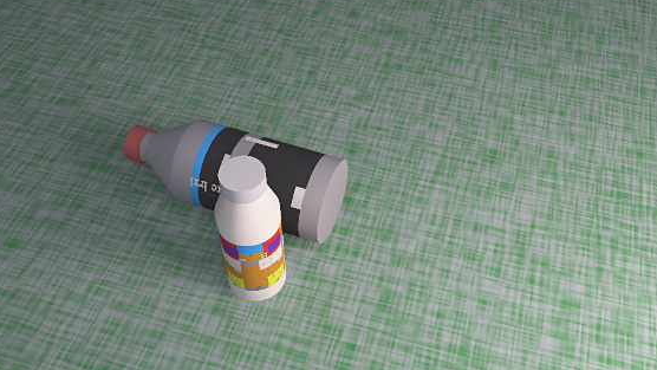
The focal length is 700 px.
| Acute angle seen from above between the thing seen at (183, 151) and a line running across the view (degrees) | 21 |
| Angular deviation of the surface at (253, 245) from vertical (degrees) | 0 |
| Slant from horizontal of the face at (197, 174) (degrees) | 52 |
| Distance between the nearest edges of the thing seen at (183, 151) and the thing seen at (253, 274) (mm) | 7 |
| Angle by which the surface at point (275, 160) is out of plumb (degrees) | 86 |
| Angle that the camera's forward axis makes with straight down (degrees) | 39 |
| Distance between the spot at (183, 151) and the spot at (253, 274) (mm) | 113 |
